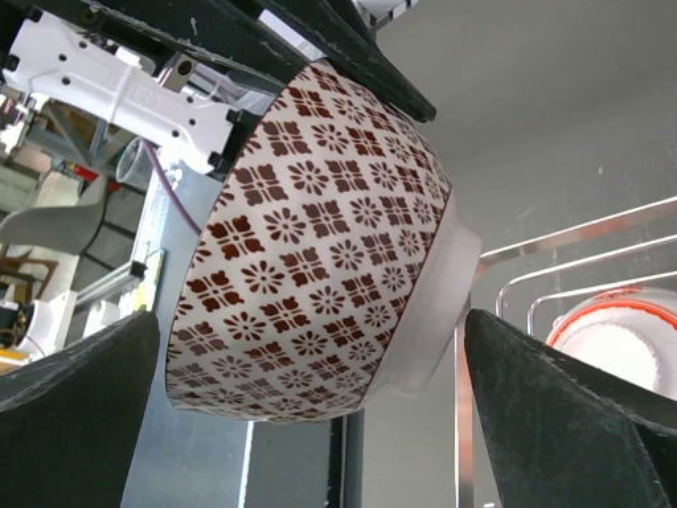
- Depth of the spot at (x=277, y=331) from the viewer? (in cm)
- 11.6cm
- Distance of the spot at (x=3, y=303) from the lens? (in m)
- 1.074m
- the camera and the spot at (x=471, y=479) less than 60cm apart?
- yep
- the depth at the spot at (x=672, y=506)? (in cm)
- 6.2cm
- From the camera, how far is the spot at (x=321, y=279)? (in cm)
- 11.4cm
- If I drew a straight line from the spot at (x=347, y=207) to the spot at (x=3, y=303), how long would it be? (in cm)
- 120.1cm
